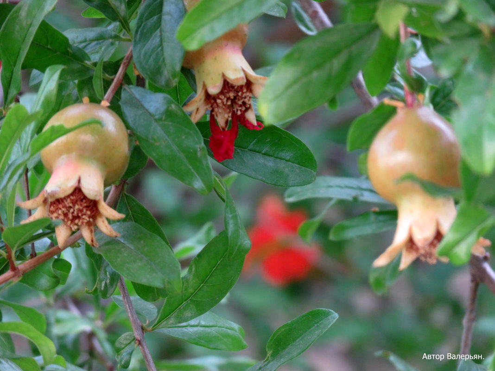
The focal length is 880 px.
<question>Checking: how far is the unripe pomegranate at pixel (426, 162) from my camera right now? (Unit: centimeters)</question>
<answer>About 27.4 centimeters from the camera.</answer>
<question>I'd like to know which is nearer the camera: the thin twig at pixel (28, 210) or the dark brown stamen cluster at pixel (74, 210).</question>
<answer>It looks like the dark brown stamen cluster is nearer.</answer>
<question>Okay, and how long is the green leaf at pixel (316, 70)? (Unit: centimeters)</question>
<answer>I'd say 4.5 centimeters.</answer>
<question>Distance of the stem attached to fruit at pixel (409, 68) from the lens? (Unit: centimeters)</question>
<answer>It's 29.5 centimeters away.</answer>
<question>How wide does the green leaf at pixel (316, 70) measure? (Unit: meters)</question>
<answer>0.020 meters wide.</answer>
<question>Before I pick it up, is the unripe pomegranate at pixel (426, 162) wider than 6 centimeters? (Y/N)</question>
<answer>N</answer>
